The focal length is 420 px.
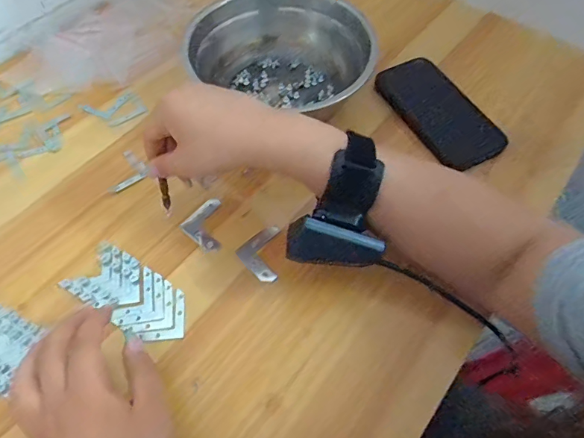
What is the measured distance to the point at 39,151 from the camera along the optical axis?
0.43 meters

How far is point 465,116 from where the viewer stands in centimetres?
45.3

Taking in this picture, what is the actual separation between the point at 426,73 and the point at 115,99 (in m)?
0.35

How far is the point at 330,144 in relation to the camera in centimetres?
29.5

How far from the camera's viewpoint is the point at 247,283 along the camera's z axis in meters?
0.36

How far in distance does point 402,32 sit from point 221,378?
0.50 m

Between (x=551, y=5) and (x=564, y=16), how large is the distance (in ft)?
0.04

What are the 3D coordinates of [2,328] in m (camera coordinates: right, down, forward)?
(-0.236, 0.089, 0.340)

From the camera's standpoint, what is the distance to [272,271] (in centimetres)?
36.8

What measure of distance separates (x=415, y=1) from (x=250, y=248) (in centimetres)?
38.3

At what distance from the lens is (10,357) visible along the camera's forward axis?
0.33 metres

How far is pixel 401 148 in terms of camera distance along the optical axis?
0.44 metres

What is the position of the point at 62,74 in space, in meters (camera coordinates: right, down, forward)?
(-0.266, -0.167, 0.481)

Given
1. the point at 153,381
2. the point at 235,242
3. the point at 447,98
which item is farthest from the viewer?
the point at 447,98

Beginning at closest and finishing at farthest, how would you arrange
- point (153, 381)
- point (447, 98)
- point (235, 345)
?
point (153, 381), point (235, 345), point (447, 98)

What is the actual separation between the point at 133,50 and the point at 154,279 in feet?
0.98

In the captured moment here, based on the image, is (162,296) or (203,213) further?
(203,213)

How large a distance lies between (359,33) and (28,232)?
1.243 feet

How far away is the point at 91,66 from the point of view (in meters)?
0.49

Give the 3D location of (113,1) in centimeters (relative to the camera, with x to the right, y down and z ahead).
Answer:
(-23.4, -28.4, 54.3)

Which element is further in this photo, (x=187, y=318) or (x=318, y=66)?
(x=318, y=66)

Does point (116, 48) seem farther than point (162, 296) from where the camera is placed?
Yes

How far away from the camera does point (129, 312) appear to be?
0.35 meters
